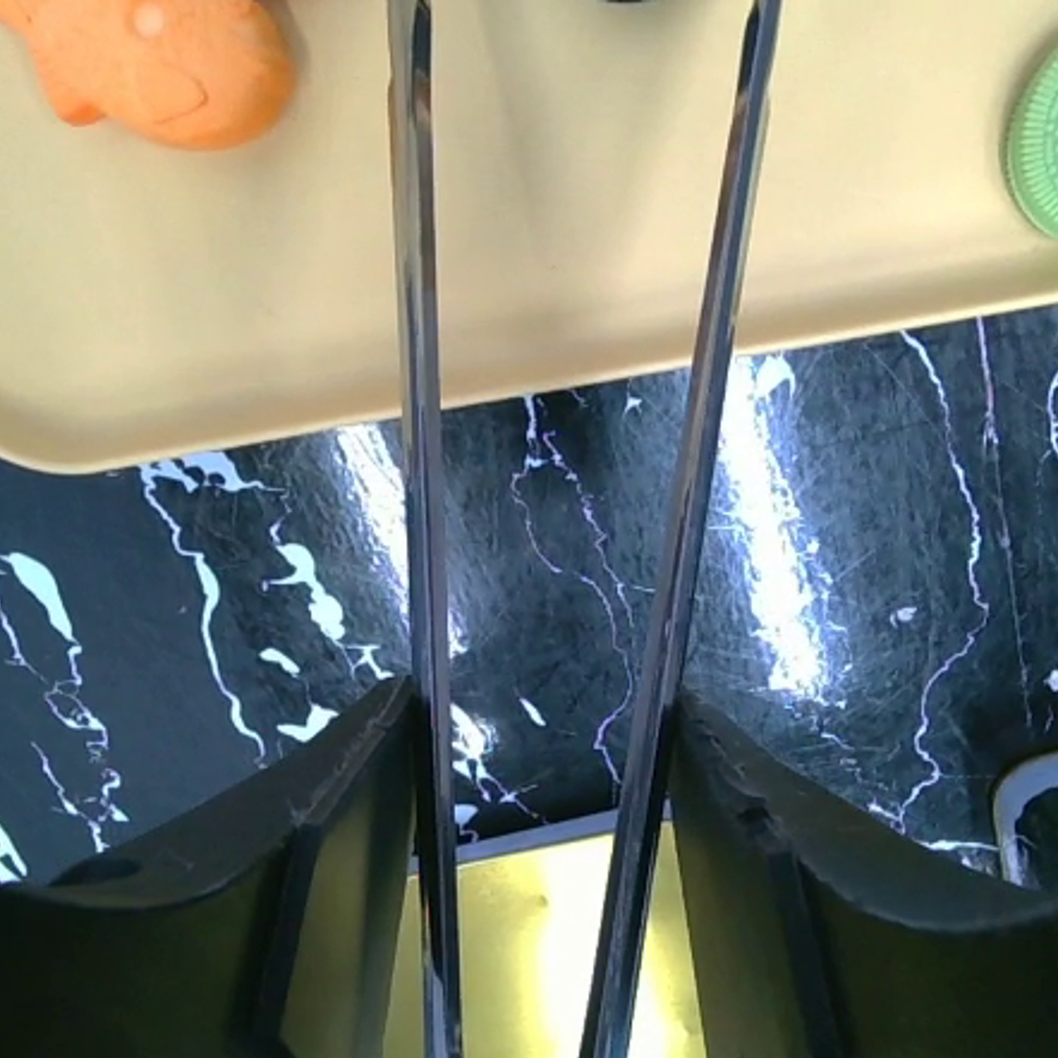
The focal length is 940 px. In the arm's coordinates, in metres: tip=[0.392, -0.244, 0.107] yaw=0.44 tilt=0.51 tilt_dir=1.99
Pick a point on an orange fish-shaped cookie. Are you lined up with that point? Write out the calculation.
Orange fish-shaped cookie: pixel (197, 73)
Where the gripper would land: (545, 530)
Gap right in the image: about -0.069 m
Gap up in the image: about 0.100 m
Image right, in the arm's axes = (cos(yaw), sin(yaw)) = (cos(0.44), sin(0.44)) = (0.905, 0.426)
Image up, in the arm's axes = (-sin(yaw), cos(yaw)) = (-0.426, 0.905)
Move = gap right * image right + gap up * image up = -0.069 * (0.905, 0.426) + 0.100 * (-0.426, 0.905) = (-0.105, 0.061) m
Target = tip + move = (0.392, -0.244) + (-0.105, 0.061) = (0.287, -0.183) m
Distance to move = sqrt((-0.105)^2 + 0.061^2) = 0.121 m
Lined up (within 0.02 m)? 0.121 >= 0.02, so no
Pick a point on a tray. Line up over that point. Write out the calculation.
Tray: pixel (101, 298)
Where the gripper would land: (545, 530)
Gap right in the image: about -0.102 m
Gap up in the image: about 0.056 m
Image right, in the arm's axes = (cos(yaw), sin(yaw)) = (cos(0.44), sin(0.44)) = (0.905, 0.426)
Image up, in the arm's axes = (-sin(yaw), cos(yaw)) = (-0.426, 0.905)
Move = gap right * image right + gap up * image up = -0.102 * (0.905, 0.426) + 0.056 * (-0.426, 0.905) = (-0.116, 0.007) m
Target = tip + move = (0.392, -0.244) + (-0.116, 0.007) = (0.276, -0.237) m
Distance to move = sqrt((-0.116)^2 + 0.007^2) = 0.116 m
Lined up already (within 0.02 m)? 0.116 >= 0.02, so no
